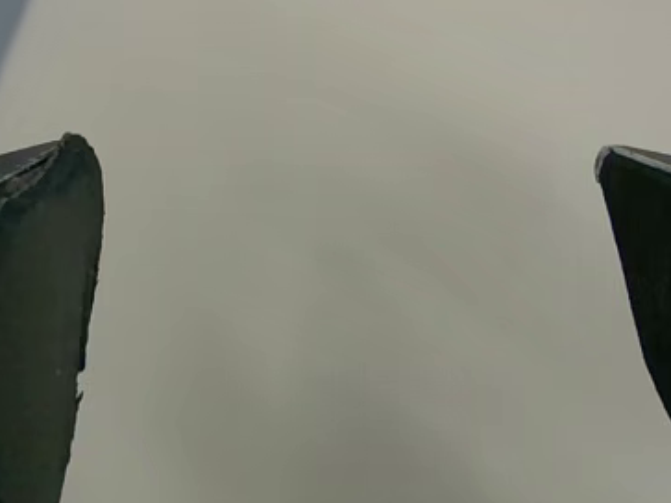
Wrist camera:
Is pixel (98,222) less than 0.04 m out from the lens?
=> Nope
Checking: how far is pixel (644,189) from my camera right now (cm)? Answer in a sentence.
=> Pixel (644,189) lies at roughly 8.9 cm from the camera.
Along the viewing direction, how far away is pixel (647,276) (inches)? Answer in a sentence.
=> In camera coordinates, pixel (647,276) has a depth of 3.5 in.
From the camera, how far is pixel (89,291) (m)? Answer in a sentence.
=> The estimated depth of pixel (89,291) from the camera is 0.092 m.
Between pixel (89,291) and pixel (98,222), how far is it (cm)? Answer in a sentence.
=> The 3D distance between pixel (98,222) and pixel (89,291) comes to 1.0 cm.
